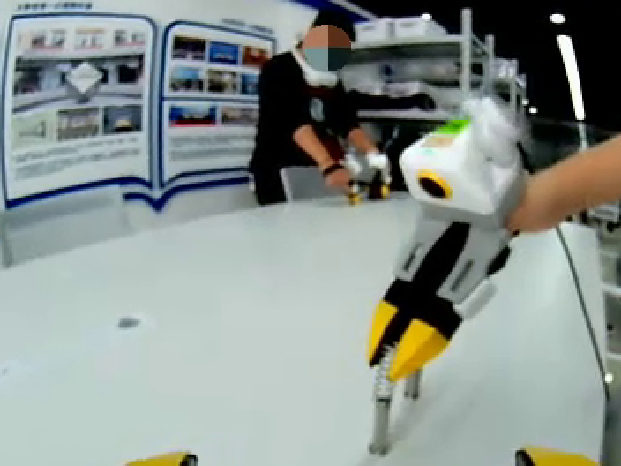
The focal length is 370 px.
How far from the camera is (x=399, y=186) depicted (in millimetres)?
2321

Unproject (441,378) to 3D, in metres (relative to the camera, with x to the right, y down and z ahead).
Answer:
(0.145, 0.160, 0.374)

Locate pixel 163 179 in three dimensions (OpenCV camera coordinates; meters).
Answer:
(-0.954, -0.365, 2.285)

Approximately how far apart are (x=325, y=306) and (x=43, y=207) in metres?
0.860

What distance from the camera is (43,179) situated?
5.480 ft

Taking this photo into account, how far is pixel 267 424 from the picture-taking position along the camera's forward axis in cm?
31.1

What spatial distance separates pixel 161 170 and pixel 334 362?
217.3 cm

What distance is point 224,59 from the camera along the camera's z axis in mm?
2433

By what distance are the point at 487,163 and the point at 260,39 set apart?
111.89 inches

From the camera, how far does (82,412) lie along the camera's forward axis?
303 millimetres

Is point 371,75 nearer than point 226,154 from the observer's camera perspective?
No

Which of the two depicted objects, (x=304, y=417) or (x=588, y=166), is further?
(x=304, y=417)

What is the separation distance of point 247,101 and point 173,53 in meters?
0.705

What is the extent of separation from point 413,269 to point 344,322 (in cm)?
26.1

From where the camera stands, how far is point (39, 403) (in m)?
0.304

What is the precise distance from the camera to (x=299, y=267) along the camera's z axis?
2.446 ft

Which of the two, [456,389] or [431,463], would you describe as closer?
[431,463]

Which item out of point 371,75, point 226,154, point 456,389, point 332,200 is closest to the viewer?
point 456,389

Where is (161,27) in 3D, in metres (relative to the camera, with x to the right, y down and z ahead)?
(-0.973, -1.333, 2.008)

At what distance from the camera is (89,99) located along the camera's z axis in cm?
178.9

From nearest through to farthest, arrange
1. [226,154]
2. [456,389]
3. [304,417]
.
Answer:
[304,417], [456,389], [226,154]

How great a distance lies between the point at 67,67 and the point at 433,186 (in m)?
2.220

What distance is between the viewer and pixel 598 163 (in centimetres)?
24.4
